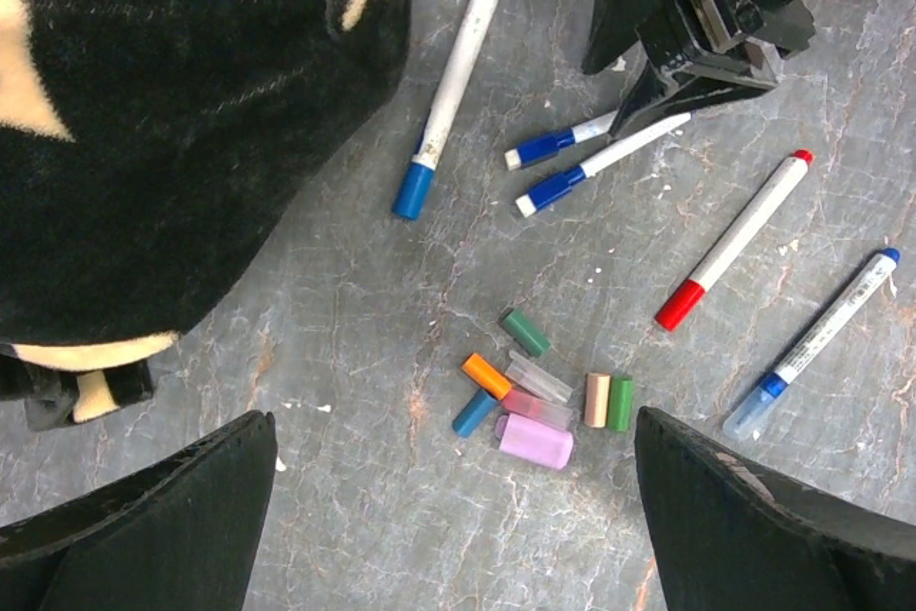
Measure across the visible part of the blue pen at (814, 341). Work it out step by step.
Real size ≈ 13.4 cm
Opposite edges: (734, 437), (893, 248)
Apparent size = √((893 - 734)² + (437 - 248)²) = 247 px
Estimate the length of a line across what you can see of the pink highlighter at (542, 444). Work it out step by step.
Real size ≈ 4.4 cm
Opposite edges: (496, 428), (569, 454)
Apparent size = √((569 - 496)² + (454 - 428)²) = 77 px
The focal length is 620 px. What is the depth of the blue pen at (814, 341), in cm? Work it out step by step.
Distance = focal length × real size / apparent size = 620 × 13.4 / 247 = 33.6 cm
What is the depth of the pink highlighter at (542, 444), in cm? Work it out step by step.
Distance = focal length × real size / apparent size = 620 × 4.4 / 77 = 35.4 cm
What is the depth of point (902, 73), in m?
0.337
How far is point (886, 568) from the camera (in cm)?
6.1
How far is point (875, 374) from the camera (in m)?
0.348
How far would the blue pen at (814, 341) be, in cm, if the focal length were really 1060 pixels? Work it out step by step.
Distance = focal length × real size / apparent size = 1060 × 13.4 / 247 = 57.5 cm
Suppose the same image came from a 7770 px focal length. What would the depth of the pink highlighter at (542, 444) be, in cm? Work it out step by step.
Distance = focal length × real size / apparent size = 7770 × 4.4 / 77 = 444.0 cm
